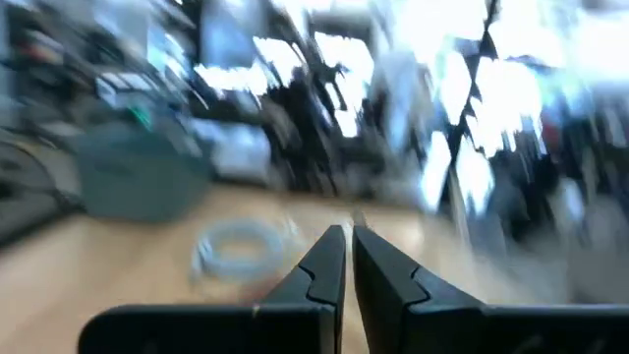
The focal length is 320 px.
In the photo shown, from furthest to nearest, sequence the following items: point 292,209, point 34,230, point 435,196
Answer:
point 435,196 → point 292,209 → point 34,230

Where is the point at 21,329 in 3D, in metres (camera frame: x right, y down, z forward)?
(-0.268, 0.135, 0.286)

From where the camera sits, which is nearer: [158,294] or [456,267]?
[158,294]

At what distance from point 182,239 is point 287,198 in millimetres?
281

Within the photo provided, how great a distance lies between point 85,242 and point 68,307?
13.8cm

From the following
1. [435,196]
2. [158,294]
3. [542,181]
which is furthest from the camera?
[542,181]

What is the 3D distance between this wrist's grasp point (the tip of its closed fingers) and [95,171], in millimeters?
489

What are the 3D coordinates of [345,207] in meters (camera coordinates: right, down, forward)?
(0.064, 0.062, 0.719)

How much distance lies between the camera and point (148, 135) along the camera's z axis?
63.4 cm

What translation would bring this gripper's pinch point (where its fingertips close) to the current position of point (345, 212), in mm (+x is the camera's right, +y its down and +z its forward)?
(51, 51, 583)

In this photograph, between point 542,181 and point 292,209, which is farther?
point 542,181

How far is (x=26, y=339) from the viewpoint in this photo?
27.7 cm

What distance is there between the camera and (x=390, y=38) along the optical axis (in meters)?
0.90

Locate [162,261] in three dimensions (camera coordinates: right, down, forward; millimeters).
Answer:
(-204, 107, 418)

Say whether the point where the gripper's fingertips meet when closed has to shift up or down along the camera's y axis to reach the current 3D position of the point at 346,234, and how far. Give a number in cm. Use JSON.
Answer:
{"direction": "down", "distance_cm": 8.0}

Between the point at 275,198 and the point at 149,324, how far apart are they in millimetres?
677

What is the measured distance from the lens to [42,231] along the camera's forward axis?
43.8cm

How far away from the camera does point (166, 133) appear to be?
2.220 ft

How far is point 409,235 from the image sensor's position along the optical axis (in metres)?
0.63

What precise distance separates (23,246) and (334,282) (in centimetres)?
50.7

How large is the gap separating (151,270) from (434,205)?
2.161 ft

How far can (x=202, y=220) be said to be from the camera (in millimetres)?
549

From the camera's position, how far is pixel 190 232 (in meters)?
0.51

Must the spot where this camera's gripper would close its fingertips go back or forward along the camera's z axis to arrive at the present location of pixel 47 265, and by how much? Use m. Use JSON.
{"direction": "forward", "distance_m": 0.265}

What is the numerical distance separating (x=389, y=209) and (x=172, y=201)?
0.48 metres

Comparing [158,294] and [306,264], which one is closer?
[306,264]

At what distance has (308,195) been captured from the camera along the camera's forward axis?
0.77 metres
